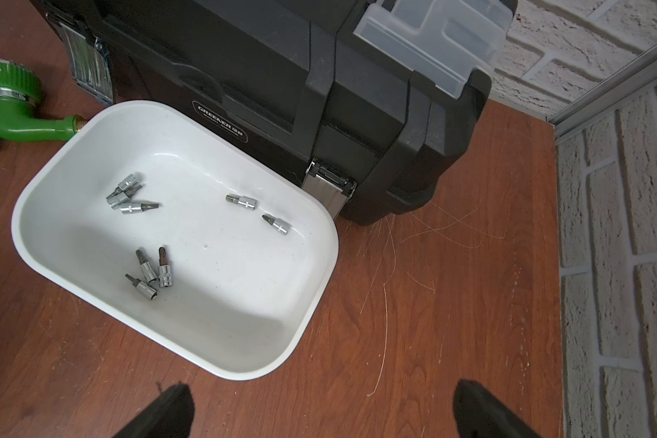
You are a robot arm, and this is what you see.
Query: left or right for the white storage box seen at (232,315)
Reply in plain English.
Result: Should be left.
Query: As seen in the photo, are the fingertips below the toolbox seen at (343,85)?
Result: Yes.
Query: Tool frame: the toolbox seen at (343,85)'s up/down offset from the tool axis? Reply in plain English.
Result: Jog 90 millimetres up.
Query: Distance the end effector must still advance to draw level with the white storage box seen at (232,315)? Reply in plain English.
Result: 160 millimetres or so.
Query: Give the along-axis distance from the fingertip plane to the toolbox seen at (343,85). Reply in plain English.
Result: 141 millimetres more.
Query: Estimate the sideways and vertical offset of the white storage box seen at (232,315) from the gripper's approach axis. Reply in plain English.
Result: It's 97 millimetres left and 102 millimetres down in the gripper's frame.
